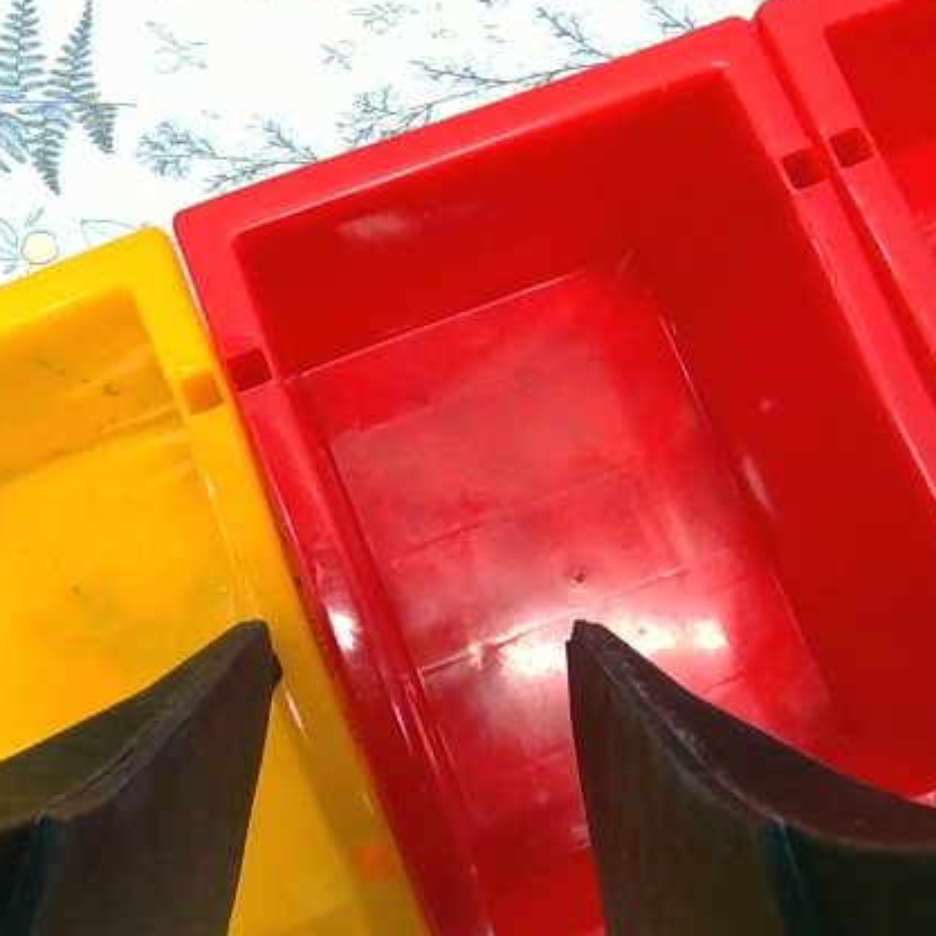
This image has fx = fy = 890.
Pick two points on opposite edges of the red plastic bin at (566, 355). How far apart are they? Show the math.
Physical span ≈ 11.8 cm
Edge pixels: (325, 640), (909, 367)
Span in the image = √((909 − 325)² + (640 − 367)²) = 645 px
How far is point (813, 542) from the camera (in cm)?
20.5
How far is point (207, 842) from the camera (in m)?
0.109
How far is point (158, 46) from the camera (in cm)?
25.6
